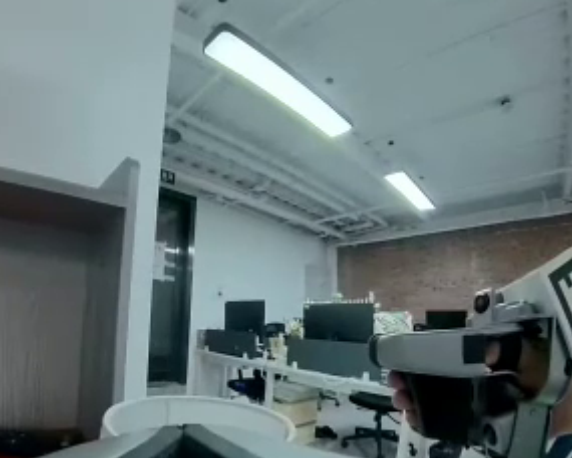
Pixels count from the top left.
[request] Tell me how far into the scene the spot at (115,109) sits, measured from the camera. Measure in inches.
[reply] 16.8
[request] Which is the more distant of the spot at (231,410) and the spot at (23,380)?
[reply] spot at (23,380)
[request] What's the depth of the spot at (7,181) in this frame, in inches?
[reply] 7.6
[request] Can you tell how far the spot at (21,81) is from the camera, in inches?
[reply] 12.3
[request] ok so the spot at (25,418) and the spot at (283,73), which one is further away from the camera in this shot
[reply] spot at (283,73)
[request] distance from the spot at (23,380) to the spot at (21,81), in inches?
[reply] 16.8
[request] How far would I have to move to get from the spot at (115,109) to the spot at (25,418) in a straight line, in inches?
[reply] 18.9
